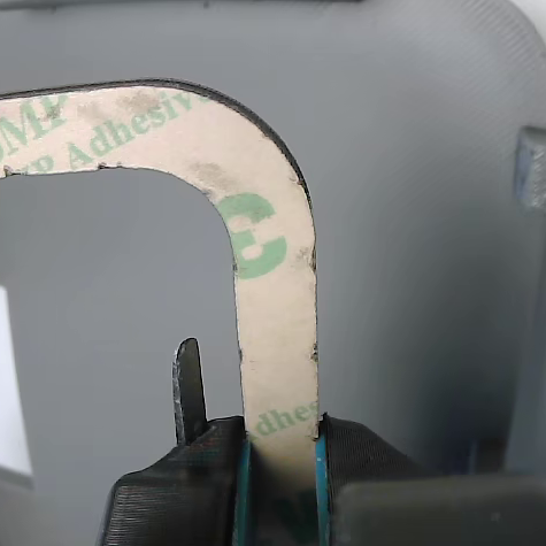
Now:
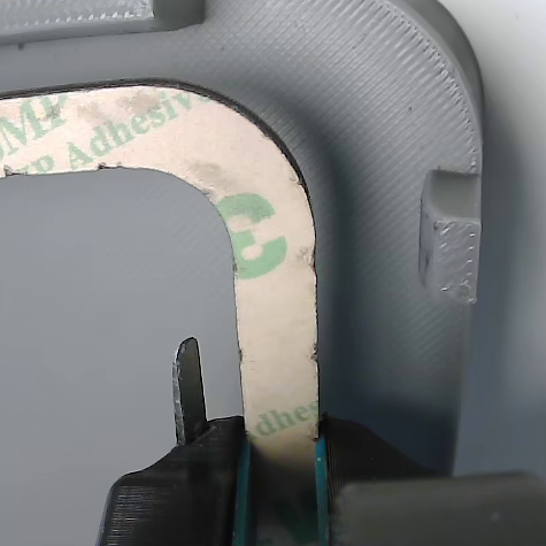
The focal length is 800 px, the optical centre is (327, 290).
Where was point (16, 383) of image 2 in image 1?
[155, 297]
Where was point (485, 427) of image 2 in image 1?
[543, 376]
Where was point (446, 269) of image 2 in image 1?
[537, 185]
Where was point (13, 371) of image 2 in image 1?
[154, 286]
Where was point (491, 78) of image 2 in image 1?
out of view
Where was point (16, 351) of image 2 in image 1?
[161, 267]
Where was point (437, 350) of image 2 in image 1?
[520, 269]
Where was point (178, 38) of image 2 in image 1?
[339, 14]
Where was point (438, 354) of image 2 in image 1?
[521, 273]
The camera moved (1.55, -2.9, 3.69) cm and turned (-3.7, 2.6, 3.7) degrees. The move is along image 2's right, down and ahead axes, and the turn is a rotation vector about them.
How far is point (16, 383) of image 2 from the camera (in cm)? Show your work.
Same point in image 1: (155, 297)
Lens distortion: too large to triangulate
Depth ≈ 16.5 cm
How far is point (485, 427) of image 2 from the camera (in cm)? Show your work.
Same point in image 1: (543, 376)
Lens distortion: too large to triangulate
Depth ≈ 20.5 cm
